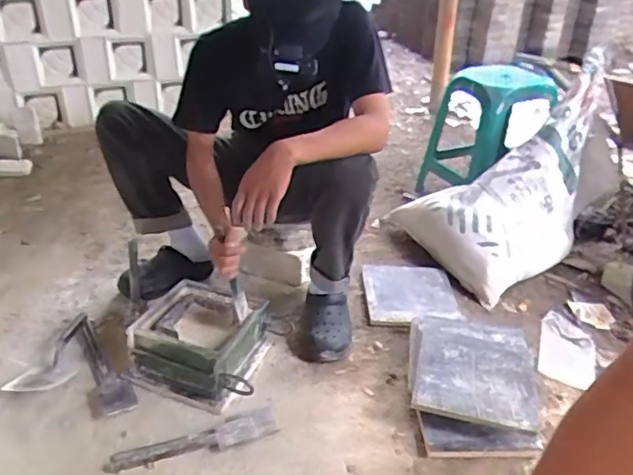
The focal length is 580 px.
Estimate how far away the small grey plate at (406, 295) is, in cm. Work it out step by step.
Edges: (365, 295), (454, 295)
True size ≈ 25.4 cm
Apparent size = 454 - 365 = 89 px
Distance = focal length × true size / apparent size = 580 × 25.4 / 89 = 165.5 cm
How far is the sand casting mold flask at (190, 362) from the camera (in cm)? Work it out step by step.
Edges: (132, 322), (259, 366)
True size ≈ 30.0 cm
Apparent size = √((259 - 132)² + (366 - 322)²) = 134 px
Distance = focal length × true size / apparent size = 580 × 30.0 / 134 = 129.9 cm
